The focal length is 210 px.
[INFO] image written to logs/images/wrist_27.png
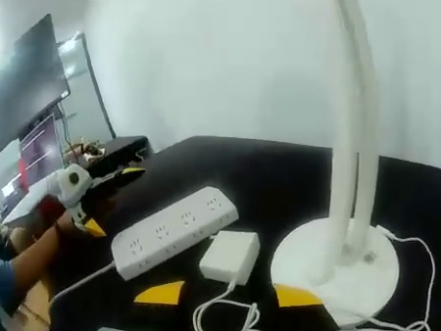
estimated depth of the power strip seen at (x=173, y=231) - 278 millimeters
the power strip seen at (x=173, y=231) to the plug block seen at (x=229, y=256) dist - 100 millimeters
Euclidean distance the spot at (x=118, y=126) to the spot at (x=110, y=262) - 2088 millimeters
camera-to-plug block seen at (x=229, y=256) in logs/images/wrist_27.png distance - 214 millimeters
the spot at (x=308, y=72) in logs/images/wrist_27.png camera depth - 415 millimeters
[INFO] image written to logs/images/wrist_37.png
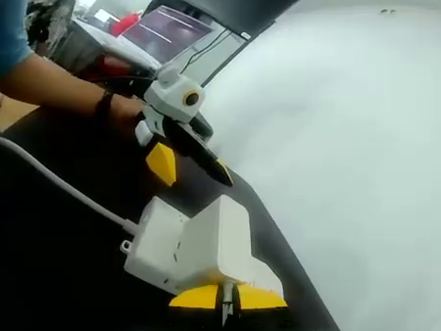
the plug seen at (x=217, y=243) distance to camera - 121 millimeters
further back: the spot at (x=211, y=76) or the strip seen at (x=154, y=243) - the spot at (x=211, y=76)
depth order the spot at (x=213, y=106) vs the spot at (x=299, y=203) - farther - the spot at (x=213, y=106)
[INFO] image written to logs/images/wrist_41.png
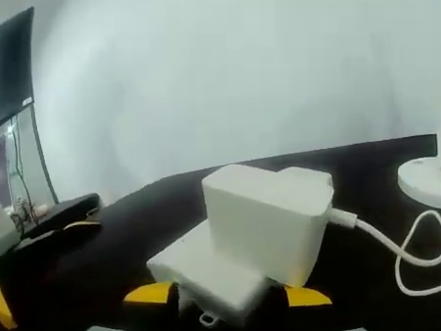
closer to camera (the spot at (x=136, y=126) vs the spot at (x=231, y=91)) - the spot at (x=231, y=91)
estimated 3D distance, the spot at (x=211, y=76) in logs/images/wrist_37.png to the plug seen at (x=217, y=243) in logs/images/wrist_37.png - 2615 millimeters
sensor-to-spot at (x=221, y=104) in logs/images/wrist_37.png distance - 1704 millimeters
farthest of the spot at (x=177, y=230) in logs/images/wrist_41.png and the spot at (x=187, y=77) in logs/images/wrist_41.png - the spot at (x=187, y=77) in logs/images/wrist_41.png
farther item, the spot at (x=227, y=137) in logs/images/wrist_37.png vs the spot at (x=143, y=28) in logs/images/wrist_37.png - the spot at (x=227, y=137) in logs/images/wrist_37.png
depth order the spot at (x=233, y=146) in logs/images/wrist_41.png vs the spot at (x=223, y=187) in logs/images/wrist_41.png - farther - the spot at (x=233, y=146) in logs/images/wrist_41.png
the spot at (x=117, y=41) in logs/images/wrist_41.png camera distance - 740 millimeters
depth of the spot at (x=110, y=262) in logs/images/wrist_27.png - 285 millimeters
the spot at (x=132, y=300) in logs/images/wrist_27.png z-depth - 208 millimeters
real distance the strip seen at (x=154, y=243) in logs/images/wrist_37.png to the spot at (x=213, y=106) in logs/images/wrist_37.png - 1800 millimeters
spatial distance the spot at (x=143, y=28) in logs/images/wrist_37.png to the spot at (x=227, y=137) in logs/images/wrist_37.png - 826 millimeters
